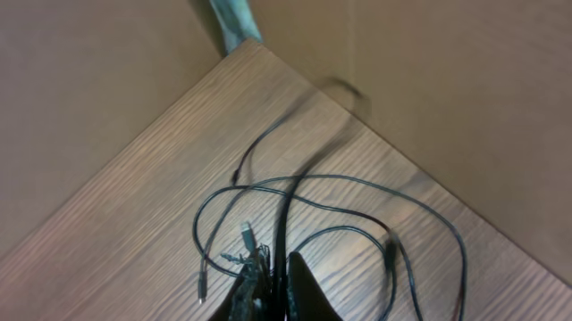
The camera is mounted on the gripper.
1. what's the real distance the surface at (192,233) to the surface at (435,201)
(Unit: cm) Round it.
~35 centimetres
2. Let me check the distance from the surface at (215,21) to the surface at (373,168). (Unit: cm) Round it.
~34 centimetres
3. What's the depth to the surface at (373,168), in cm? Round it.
~42 centimetres
